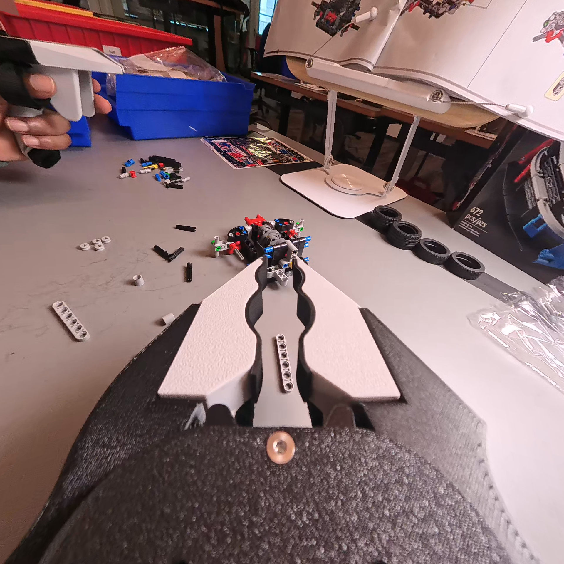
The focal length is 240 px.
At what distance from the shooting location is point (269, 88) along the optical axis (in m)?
1.939

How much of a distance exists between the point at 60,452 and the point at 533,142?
1.798 ft

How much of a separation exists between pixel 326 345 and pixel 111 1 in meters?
8.082

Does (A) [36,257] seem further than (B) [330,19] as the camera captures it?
No

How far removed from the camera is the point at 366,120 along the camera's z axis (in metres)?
1.584

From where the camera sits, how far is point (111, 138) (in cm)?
45.5

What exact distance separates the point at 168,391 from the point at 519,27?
0.425 meters

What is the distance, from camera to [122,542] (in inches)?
1.50

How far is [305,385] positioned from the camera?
0.246 feet

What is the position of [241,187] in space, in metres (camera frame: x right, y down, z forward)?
(-0.068, -0.156, 0.393)

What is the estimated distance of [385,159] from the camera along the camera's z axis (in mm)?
2316

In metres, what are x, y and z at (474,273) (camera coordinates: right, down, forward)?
(0.243, -0.011, 0.299)

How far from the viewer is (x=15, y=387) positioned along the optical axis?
0.491 ft

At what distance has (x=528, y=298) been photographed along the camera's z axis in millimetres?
280

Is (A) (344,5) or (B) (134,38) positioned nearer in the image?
(A) (344,5)

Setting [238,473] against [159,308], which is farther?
[159,308]

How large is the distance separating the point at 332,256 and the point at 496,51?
0.266 m
